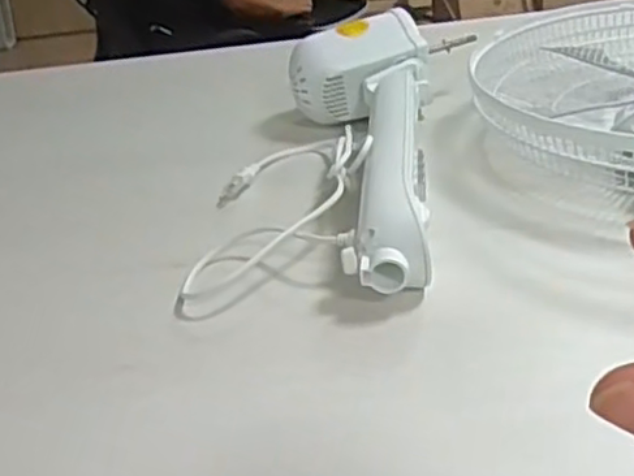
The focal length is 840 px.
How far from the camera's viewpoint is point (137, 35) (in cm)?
219.2

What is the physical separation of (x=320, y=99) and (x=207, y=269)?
0.994 ft

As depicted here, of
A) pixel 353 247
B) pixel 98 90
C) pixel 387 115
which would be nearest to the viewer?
pixel 353 247

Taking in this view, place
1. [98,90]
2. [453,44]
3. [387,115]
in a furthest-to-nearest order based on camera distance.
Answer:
[98,90] → [453,44] → [387,115]

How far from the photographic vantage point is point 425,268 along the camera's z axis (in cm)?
65.0

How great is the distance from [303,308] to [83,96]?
2.442 ft

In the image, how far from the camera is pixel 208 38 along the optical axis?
86.44 inches

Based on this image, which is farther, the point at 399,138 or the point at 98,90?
the point at 98,90

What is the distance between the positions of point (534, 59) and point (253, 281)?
1.500 feet

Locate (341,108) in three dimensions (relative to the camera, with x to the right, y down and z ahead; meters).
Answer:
(0.029, -0.148, 0.958)

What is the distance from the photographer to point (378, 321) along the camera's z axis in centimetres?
65.4

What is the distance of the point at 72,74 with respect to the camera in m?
1.315

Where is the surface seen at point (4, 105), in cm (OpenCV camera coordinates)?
(-47.4, -20.1, 129.5)

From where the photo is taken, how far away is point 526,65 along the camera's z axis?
3.029 feet

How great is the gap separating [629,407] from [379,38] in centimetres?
84.5

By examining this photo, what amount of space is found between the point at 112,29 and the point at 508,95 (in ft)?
5.840

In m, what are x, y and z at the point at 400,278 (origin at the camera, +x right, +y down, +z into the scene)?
(0.065, 0.032, 0.645)

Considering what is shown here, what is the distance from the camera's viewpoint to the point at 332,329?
655 mm

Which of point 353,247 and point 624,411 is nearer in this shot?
point 624,411

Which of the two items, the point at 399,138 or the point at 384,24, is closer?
the point at 399,138

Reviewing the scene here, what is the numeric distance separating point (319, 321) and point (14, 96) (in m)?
0.837

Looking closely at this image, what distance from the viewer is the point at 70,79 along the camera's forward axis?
4.285 feet

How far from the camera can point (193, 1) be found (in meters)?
2.150
